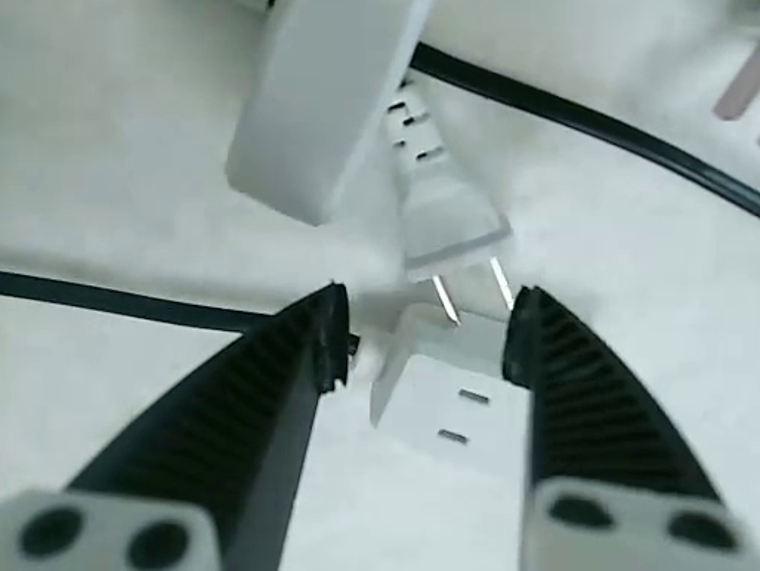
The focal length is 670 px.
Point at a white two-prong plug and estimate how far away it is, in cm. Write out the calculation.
Location: (453, 227)
Opposite edges: (400, 207), (487, 195)
Span in pixels = √((487 - 400)² + (207 - 195)²) = 88 px
Physical span ≈ 1.9 cm
Depth = focal length · physical span / span in pixels = 670 · 1.9 / 88 = 14.5 cm
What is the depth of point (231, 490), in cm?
8.2
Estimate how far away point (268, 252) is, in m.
0.156
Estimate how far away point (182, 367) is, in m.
0.170
